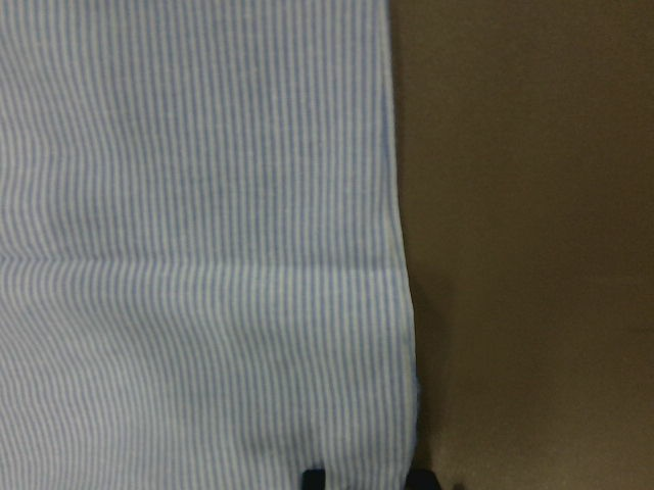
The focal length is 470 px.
Quick one: depth of the spot at (334, 108) in meters? Answer: 0.126 m.
From the camera, how far is the spot at (199, 429) in meters? Answer: 0.150 m.
is the spot at (429, 337) closer than 0.1 m to the camera
(Y/N) Answer: N.
Looking at this photo, what's the depth of the spot at (332, 469) in meters? Answer: 0.152 m.
The spot at (254, 36) and the spot at (215, 434): distance in meters? Answer: 0.119 m.
